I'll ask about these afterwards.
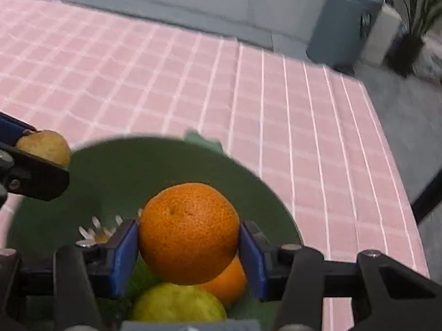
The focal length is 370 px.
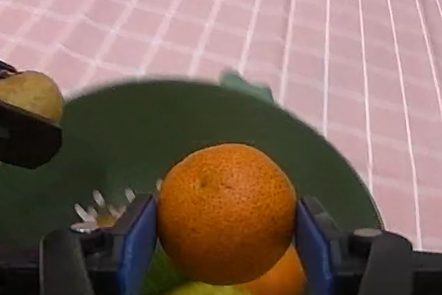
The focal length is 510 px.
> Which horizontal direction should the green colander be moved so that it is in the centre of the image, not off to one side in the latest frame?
right
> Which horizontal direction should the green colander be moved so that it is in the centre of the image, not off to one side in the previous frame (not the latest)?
right
